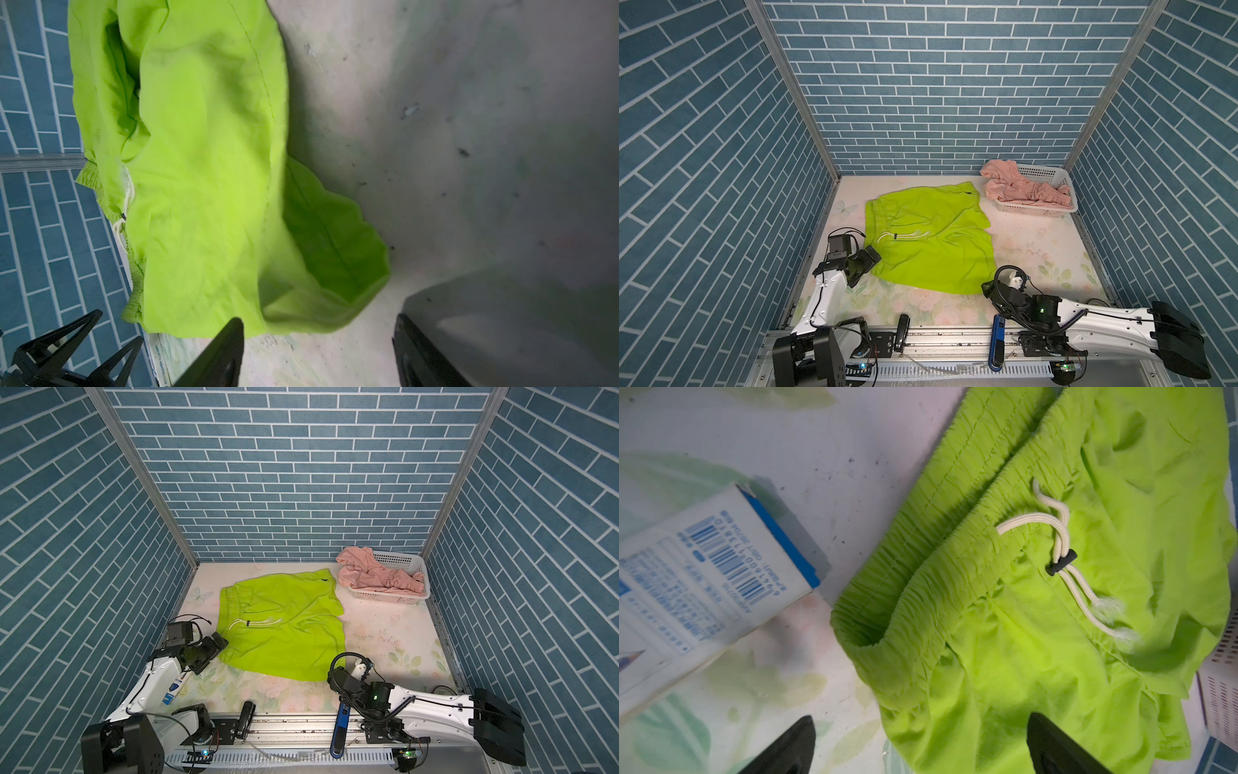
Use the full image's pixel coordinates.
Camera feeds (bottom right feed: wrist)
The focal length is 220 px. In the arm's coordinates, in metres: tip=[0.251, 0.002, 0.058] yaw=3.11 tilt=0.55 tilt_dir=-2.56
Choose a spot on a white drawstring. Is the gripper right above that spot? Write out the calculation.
White drawstring: pixel (1054, 520)
Where the gripper would land: (905, 703)
Offset right in the image ≈ 0.115 m
Offset up in the image ≈ 0.090 m
Image right, in the arm's axes = (cos(yaw), sin(yaw)) = (cos(3.11), sin(3.11)) = (-1.000, 0.032)
Image up, in the arm's axes = (-sin(yaw), cos(yaw)) = (-0.032, -1.000)
Move = offset right × image right + offset up × image up = 0.115 × (-1.000, 0.032) + 0.090 × (-0.032, -1.000) = (-0.118, -0.086) m
Target = tip + move = (0.251, 0.002) + (-0.118, -0.086) = (0.133, -0.084) m
Length of the move = √((-0.118)² + (-0.086)²) = 0.146 m
Lined up (within 0.02 m)? 0.146 ≥ 0.02, so no
